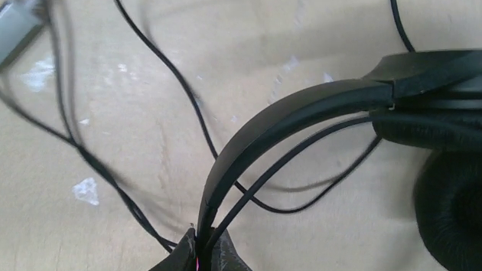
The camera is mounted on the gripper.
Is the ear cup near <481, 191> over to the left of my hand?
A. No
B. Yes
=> A. No
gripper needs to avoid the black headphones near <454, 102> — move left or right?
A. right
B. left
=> B. left
